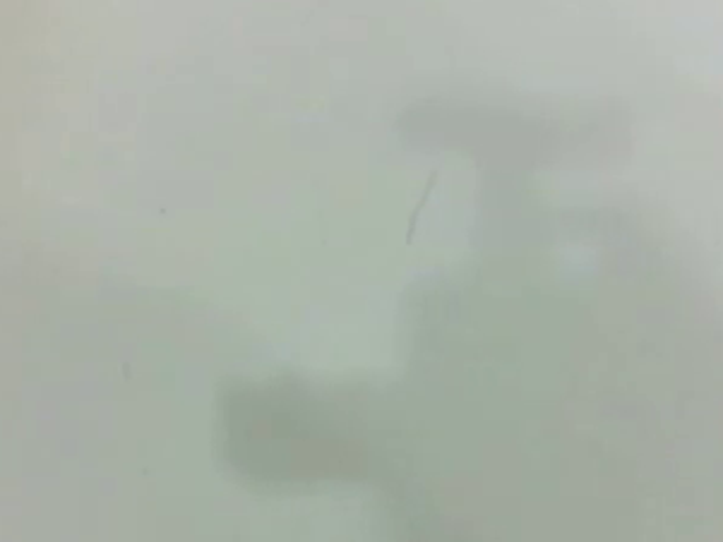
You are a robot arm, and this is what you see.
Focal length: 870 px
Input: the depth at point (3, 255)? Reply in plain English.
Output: Close to 31.4 cm.
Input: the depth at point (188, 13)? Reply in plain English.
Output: Close to 31.7 cm.
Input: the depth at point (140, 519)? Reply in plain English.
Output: Close to 30.8 cm.
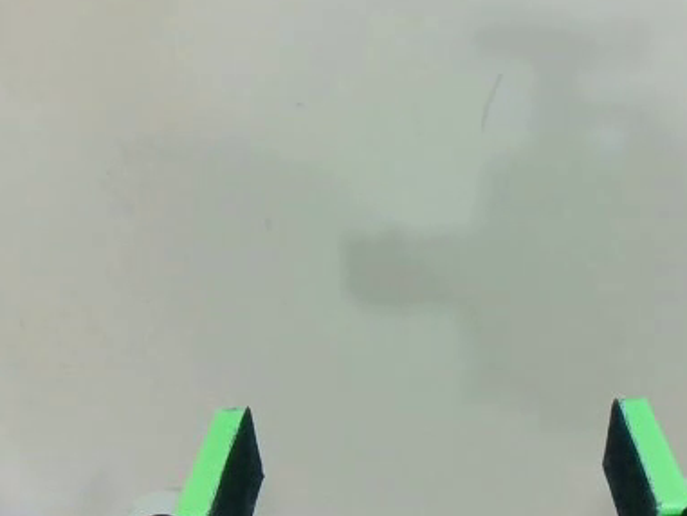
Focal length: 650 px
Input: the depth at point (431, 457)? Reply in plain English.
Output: Close to 32.1 cm.
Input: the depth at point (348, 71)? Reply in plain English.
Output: Close to 30.6 cm.
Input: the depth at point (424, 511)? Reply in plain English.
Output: Close to 32.5 cm.
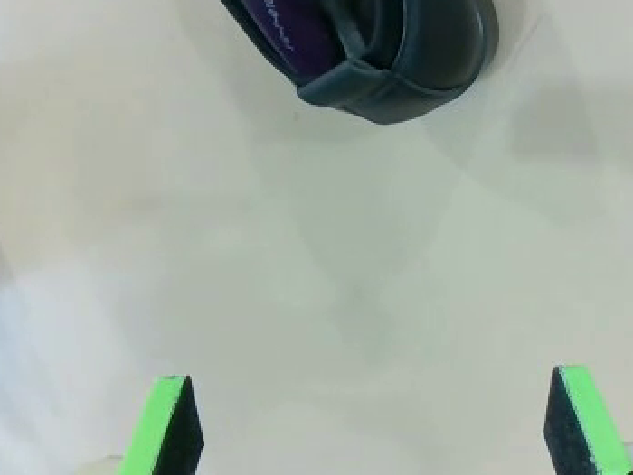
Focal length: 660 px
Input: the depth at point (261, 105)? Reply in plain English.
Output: Close to 34.0 cm.
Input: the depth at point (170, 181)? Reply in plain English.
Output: Close to 39.4 cm.
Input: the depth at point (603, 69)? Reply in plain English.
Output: Close to 24.4 cm.
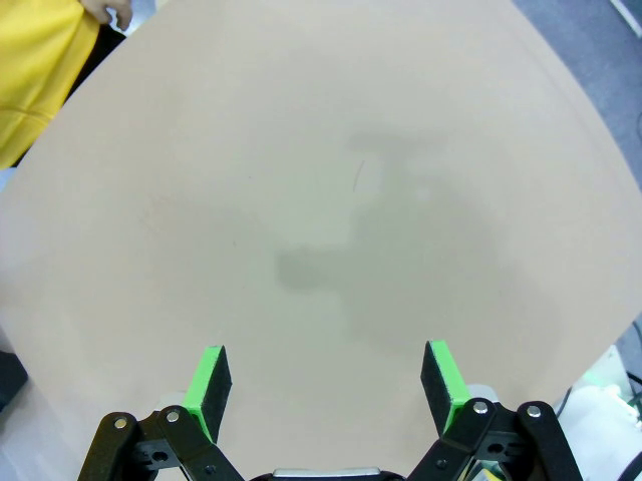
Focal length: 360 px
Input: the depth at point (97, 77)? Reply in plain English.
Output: Close to 31.0 cm.
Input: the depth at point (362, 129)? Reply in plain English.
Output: Close to 30.1 cm.
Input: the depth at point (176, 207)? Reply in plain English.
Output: Close to 31.5 cm.
